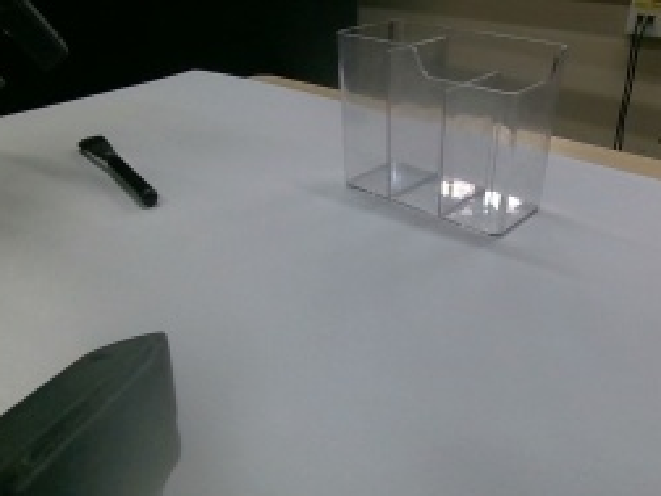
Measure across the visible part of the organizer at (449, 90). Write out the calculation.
Real span ≈ 12.9 cm
Edges: (346, 111), (548, 142)
Apparent span = √((548 − 346)² + (142 − 111)²) = 204 px
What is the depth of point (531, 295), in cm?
29.3
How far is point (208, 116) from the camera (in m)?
0.526
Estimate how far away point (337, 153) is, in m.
0.452
